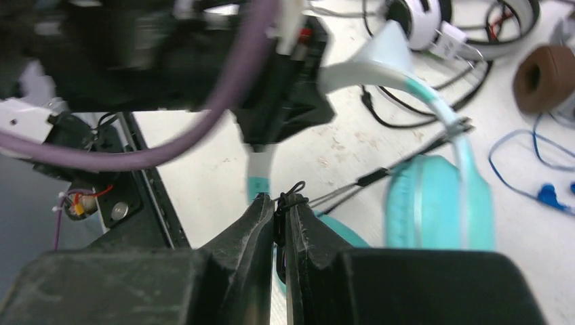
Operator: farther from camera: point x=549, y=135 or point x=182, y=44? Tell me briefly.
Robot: It would be point x=549, y=135.
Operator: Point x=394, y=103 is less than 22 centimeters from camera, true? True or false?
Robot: False
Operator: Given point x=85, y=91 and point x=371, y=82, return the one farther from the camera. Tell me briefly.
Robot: Point x=371, y=82 is more distant.
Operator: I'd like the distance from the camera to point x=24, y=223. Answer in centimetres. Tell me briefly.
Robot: The depth is 52.5 centimeters.
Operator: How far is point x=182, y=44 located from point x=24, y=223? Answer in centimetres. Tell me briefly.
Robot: roughly 58.4 centimeters
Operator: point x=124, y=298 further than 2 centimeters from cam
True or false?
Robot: True
